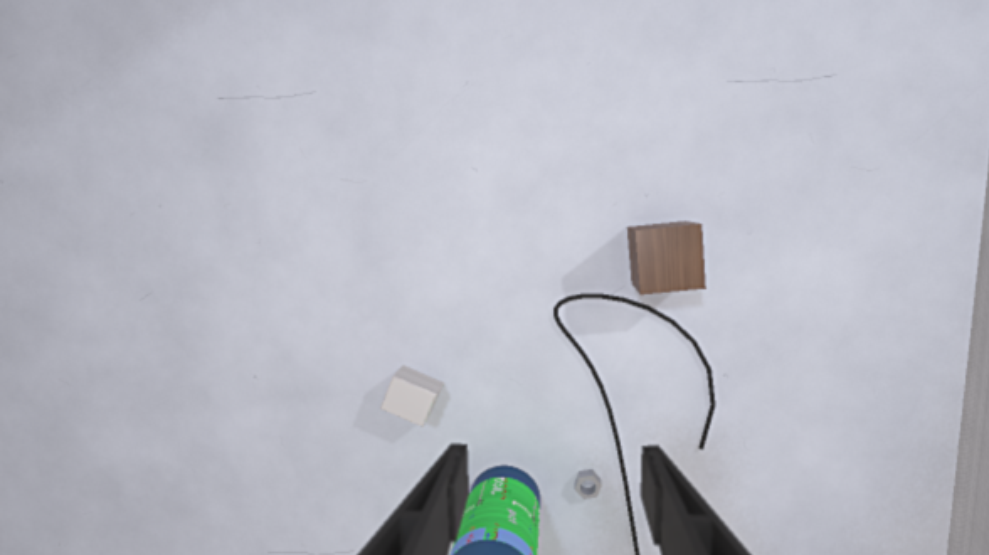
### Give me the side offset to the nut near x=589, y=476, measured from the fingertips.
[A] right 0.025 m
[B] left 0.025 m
A

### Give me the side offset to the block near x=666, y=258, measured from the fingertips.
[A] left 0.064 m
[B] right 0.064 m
B

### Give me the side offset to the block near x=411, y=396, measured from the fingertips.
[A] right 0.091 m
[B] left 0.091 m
B

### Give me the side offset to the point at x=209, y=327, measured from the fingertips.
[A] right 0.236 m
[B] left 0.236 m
B

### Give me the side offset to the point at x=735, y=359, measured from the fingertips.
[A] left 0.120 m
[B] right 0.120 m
B

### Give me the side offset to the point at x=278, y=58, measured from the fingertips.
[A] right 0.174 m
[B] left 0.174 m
B

